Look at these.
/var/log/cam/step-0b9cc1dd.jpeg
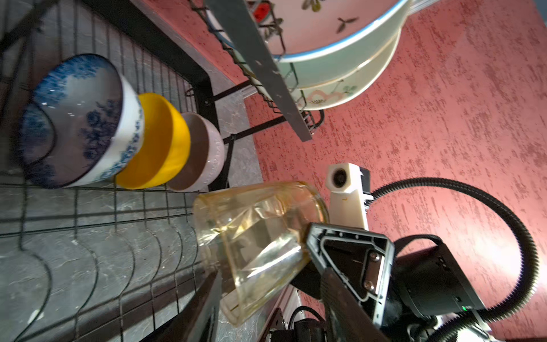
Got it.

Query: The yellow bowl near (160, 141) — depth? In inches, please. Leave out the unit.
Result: 8
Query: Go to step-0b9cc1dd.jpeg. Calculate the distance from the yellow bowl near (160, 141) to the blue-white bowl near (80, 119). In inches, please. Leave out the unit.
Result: 3
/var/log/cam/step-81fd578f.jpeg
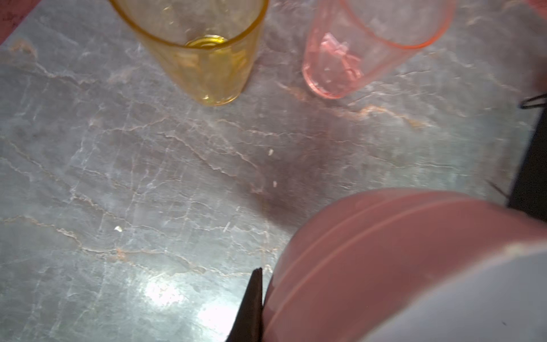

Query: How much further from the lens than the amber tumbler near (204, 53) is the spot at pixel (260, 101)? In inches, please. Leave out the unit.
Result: 4
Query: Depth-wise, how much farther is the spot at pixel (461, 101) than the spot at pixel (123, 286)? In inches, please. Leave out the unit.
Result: 3
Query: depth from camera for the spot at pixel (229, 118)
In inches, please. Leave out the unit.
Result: 7
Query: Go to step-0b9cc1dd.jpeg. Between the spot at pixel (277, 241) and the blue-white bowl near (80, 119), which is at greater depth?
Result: blue-white bowl near (80, 119)
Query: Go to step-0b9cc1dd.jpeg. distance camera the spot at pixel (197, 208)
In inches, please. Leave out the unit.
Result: 5
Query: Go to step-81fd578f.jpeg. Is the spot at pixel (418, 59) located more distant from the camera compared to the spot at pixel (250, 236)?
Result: Yes.
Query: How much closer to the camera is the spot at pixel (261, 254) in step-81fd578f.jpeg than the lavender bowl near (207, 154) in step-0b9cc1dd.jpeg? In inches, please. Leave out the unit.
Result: 3
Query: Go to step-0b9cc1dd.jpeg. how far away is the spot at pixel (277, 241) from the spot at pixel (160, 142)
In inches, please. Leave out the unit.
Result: 7
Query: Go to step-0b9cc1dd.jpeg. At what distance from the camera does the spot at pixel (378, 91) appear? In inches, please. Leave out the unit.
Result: 27
